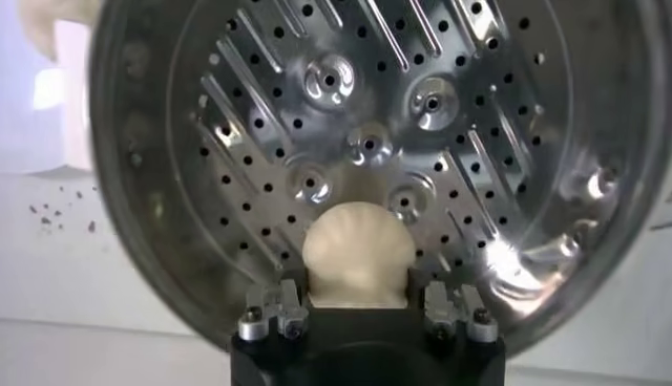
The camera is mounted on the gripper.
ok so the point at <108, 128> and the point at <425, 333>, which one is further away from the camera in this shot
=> point at <108, 128>
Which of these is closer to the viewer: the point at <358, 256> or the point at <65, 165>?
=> point at <358, 256>
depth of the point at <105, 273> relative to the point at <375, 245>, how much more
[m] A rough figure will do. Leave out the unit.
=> 0.20
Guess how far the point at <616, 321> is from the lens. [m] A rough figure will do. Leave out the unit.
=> 0.45
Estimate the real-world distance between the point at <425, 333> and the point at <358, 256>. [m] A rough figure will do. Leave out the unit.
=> 0.08
